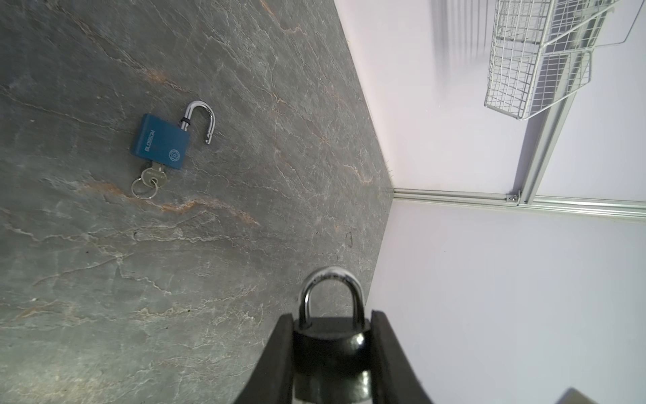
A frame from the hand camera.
what is distance between the black padlock at (332, 344) and the blue padlock at (160, 141) Answer: 21.1 cm
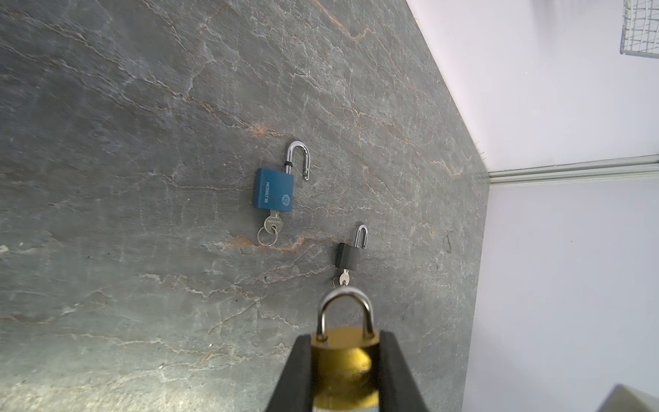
what is distance between the round-bodied brass padlock at (343, 374) and the grey marbled desk at (131, 180) Answer: 18.5 cm
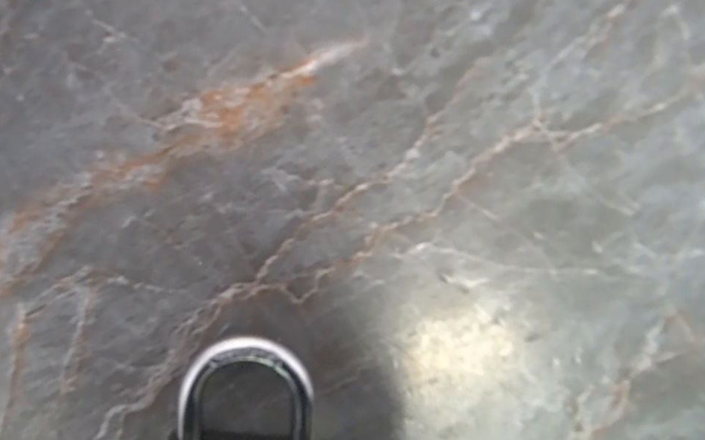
what is distance between point (617, 185) and point (105, 401) Answer: 10.9 cm
